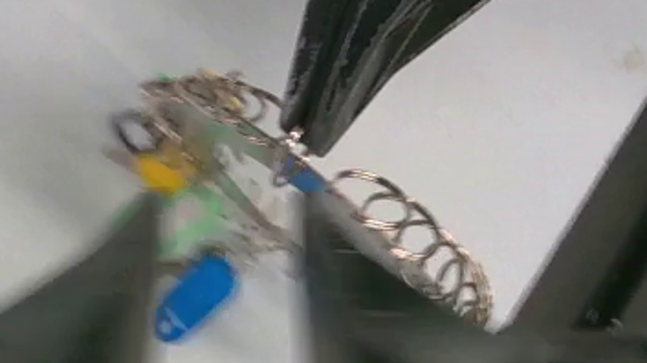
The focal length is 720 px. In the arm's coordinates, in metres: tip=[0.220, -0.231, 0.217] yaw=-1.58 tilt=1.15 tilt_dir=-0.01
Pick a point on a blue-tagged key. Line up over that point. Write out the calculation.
Blue-tagged key: at (206, 285)
Where the gripper would land: (229, 272)
Offset right in the image: about -0.011 m
Offset up in the image: about -0.005 m
Image right, in the arm's axes = (cos(yaw), sin(yaw)) = (cos(-1.58), sin(-1.58)) = (-0.009, -1.000)
Image up, in the arm's axes = (-sin(yaw), cos(yaw)) = (1.000, -0.009)
Move = offset right * image right + offset up * image up = -0.011 * (-0.009, -1.000) + (-0.005) * (1.000, -0.009) = (-0.005, 0.011) m
New position = tip + move = (0.220, -0.231) + (-0.005, 0.011) = (0.215, -0.220) m
Length of the move = sqrt((-0.005)^2 + 0.011^2) = 0.012 m
Lined up before moving (within 0.02 m)? 0.012 < 0.02, so yes
